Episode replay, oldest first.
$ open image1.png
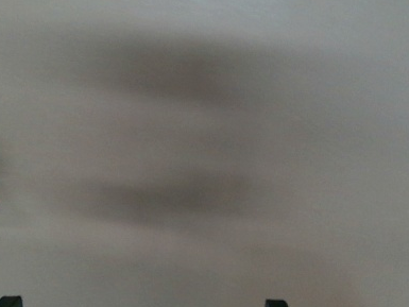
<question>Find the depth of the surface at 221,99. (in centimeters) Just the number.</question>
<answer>27.0</answer>
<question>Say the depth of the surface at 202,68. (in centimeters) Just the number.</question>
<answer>26.3</answer>
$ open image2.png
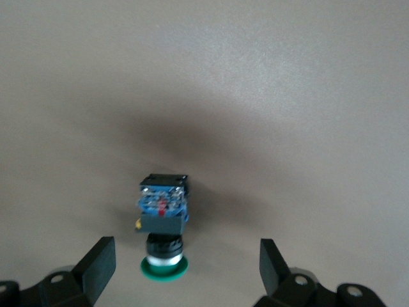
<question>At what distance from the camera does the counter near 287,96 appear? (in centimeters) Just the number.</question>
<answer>18.5</answer>
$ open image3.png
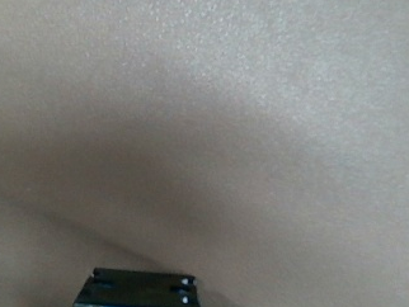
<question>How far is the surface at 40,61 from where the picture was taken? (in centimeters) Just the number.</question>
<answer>14.2</answer>
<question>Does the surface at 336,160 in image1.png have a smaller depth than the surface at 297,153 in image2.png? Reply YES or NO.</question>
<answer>NO</answer>
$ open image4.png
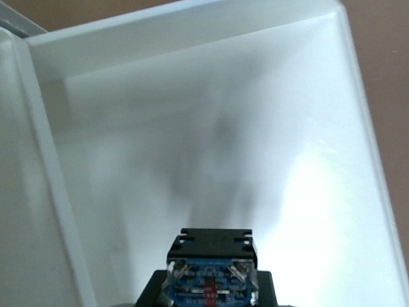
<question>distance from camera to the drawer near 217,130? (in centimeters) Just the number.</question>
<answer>26.1</answer>
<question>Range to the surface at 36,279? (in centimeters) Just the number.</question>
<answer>20.2</answer>
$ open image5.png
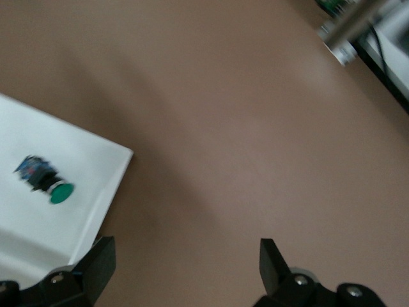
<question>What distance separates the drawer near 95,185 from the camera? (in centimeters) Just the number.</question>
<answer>41.3</answer>
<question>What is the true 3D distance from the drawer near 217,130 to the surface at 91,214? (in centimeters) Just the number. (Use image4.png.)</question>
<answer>11.4</answer>
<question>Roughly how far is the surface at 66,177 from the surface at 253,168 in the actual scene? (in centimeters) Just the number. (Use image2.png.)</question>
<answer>15.6</answer>
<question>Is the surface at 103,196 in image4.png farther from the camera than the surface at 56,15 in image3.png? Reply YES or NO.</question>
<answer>YES</answer>
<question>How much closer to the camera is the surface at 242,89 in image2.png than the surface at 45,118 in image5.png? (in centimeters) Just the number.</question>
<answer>23.0</answer>
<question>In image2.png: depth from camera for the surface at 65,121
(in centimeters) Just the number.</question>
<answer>19.5</answer>
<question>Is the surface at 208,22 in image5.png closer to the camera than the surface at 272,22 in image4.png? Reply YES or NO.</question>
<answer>NO</answer>
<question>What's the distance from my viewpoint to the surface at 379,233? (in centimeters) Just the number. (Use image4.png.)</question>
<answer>24.5</answer>
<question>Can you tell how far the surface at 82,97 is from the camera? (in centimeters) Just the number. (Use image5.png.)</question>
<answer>47.7</answer>
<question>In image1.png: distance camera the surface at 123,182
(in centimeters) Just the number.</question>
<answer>28.9</answer>
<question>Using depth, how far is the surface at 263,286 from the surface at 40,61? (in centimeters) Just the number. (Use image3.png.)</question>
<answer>9.6</answer>
